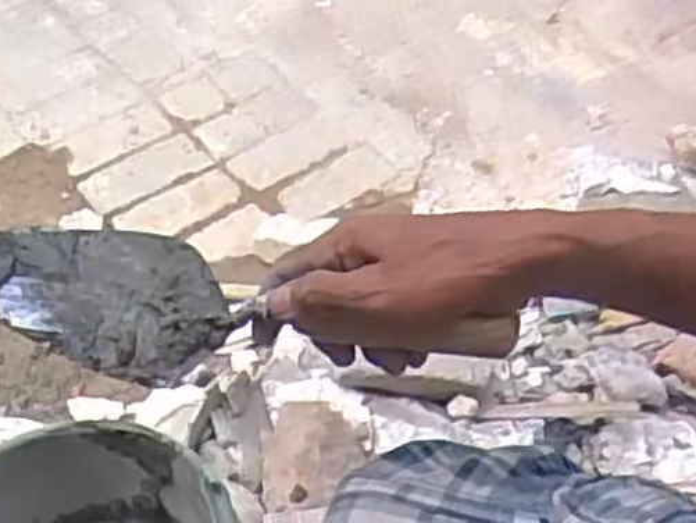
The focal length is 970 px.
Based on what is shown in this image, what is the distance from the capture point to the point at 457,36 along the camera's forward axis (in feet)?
5.485

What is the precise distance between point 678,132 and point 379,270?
1059 mm

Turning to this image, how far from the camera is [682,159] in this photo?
137.7 cm

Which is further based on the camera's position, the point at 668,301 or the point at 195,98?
the point at 195,98

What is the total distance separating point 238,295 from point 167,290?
0.725m

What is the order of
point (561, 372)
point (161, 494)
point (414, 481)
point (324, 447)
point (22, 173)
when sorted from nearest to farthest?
point (414, 481) → point (161, 494) → point (324, 447) → point (561, 372) → point (22, 173)

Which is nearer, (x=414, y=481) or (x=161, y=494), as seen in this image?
(x=414, y=481)

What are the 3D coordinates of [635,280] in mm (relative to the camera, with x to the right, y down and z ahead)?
(143, 9, 487)

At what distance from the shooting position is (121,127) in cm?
150.8

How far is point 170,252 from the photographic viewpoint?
566 mm

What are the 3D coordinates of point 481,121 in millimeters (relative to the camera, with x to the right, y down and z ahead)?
(206, -216, 1505)

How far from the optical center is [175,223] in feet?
4.590

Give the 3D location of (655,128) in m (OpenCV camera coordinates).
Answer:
(0.463, -0.200, 1.478)

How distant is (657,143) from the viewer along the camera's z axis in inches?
57.42

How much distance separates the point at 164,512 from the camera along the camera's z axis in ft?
2.626

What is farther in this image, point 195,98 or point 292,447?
point 195,98

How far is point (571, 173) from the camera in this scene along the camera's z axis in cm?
142.3

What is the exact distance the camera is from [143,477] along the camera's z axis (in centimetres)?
80.3

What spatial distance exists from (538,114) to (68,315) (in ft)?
3.619

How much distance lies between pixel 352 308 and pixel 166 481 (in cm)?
35.1

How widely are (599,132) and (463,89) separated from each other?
0.225 m

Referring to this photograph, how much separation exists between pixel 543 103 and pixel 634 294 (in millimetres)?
1080

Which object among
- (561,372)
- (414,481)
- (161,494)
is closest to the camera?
(414,481)
